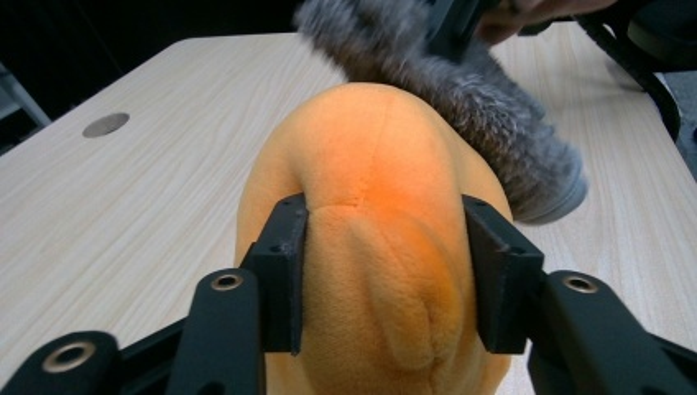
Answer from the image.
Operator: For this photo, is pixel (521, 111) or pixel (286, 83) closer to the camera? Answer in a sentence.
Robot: Pixel (521, 111) is in front.
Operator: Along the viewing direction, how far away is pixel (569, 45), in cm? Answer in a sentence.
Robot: Its depth is about 37.0cm.
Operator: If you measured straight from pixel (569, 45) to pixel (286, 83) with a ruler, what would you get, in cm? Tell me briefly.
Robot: Somewhere around 30.3cm.
